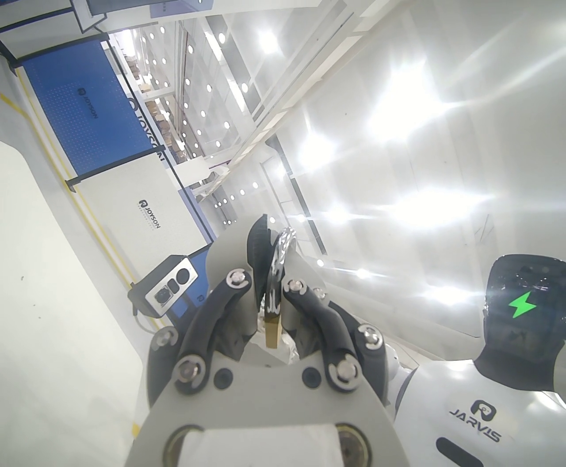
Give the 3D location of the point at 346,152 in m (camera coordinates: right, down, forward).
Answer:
(1.527, -1.733, 4.495)

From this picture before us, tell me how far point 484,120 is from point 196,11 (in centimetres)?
427.9

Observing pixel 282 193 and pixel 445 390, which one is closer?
pixel 445 390

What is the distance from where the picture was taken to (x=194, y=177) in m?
6.129

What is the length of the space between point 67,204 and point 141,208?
75.0 centimetres

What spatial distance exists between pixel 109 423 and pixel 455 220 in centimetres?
488.9

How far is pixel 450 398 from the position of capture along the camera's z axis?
1.093 feet

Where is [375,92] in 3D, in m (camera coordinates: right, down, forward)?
(1.784, -2.497, 3.637)

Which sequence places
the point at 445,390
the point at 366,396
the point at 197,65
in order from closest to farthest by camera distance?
1. the point at 366,396
2. the point at 445,390
3. the point at 197,65

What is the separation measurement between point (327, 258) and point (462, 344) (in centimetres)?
370.2

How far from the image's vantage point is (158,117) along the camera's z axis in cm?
644.4

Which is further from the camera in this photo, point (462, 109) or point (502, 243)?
point (502, 243)

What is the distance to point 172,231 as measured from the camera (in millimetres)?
2728

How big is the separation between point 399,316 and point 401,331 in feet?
1.785

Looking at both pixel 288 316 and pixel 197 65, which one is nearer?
pixel 288 316

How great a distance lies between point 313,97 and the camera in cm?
445.6

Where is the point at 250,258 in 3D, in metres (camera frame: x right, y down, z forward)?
(-0.012, 0.013, 0.108)

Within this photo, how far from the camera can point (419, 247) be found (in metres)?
4.319

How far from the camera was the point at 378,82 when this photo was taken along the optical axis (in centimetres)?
353.3

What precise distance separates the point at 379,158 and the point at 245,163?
4361mm

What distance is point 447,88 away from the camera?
2946 millimetres

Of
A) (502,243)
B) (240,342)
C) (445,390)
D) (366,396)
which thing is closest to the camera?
(366,396)

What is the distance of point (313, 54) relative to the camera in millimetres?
3717
